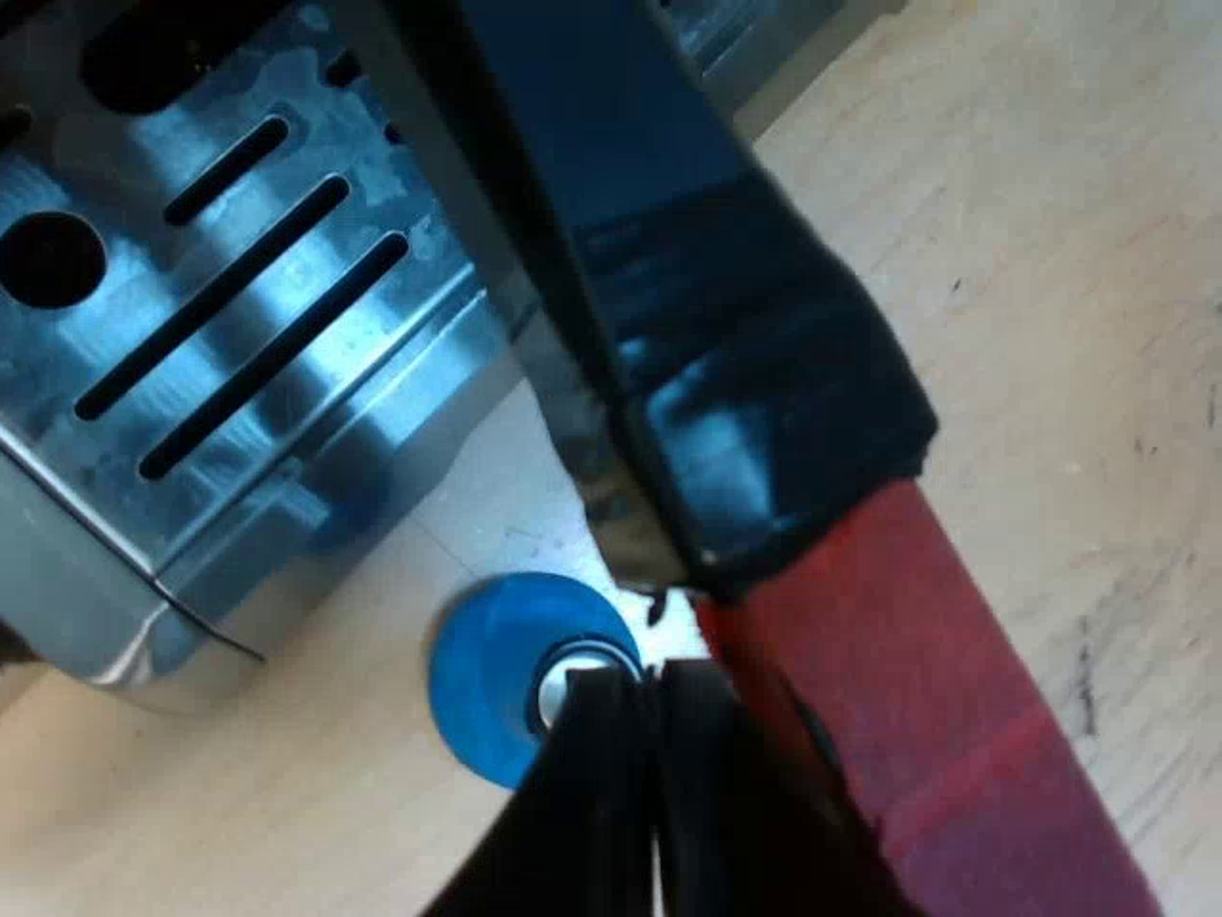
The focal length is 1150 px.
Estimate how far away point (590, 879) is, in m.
0.077
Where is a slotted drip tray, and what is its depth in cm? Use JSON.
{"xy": [231, 287], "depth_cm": 21.6}
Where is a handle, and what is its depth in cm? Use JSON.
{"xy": [764, 365], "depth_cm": 9.6}
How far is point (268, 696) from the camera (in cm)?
26.3
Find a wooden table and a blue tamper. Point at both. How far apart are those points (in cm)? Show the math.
Wooden table: at (1070, 251), depth ≈ 32.7 cm
Blue tamper: at (491, 677), depth ≈ 25.7 cm
Difference in the image plane ≈ 18.8 cm
Depth difference = 32.7 − 25.7 = 7.0 cm
Distance = √(difference in the image plane² + depth difference²) = √(18.8² + 7.0²) = 20.1 cm
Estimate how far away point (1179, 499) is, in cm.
32.6
